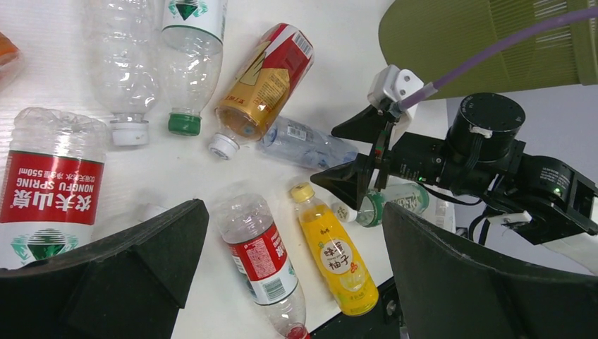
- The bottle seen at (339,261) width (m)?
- roughly 0.060 metres
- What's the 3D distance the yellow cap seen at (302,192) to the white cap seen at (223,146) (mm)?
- roughly 138 millimetres
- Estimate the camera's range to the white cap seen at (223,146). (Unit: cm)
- roughly 33.7 centimetres
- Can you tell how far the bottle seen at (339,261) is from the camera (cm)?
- roughly 43.9 centimetres
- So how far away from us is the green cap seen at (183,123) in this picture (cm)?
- roughly 31.1 centimetres
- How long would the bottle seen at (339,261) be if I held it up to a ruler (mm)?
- roughly 221 millimetres
